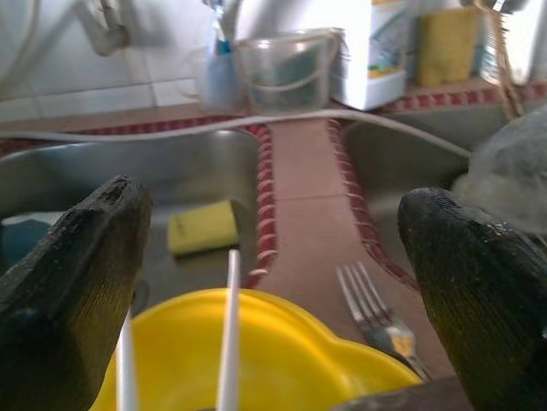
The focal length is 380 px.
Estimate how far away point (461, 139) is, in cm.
48.9
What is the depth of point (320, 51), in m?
0.430
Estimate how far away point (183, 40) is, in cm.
53.4
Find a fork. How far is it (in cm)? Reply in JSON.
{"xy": [377, 319], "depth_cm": 21.7}
